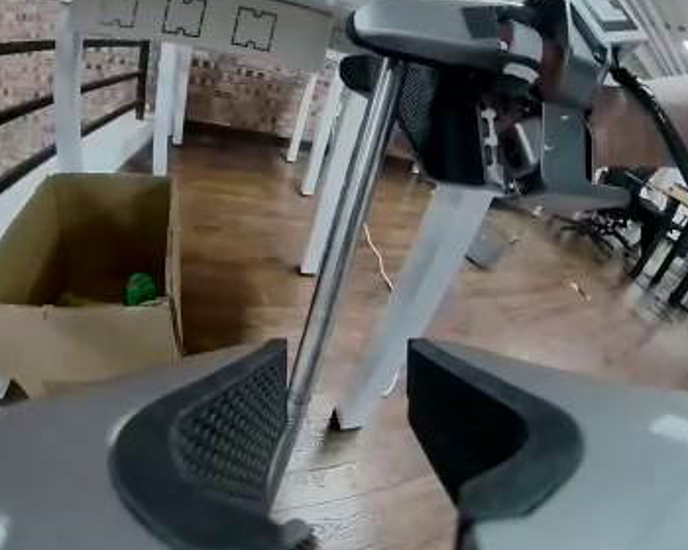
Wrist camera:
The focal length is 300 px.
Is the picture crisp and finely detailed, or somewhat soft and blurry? Somewhat soft and blurry
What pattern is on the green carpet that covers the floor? The floor isn't covered in green carpet; it is brown wood.
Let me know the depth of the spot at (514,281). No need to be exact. Around 133 centimetres.
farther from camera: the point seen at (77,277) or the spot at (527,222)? The spot at (527,222), it's more distant.
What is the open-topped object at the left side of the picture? A cardboard box
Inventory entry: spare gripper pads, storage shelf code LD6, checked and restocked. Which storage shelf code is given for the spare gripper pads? The shelf code for the spare gripper pads is LD6.
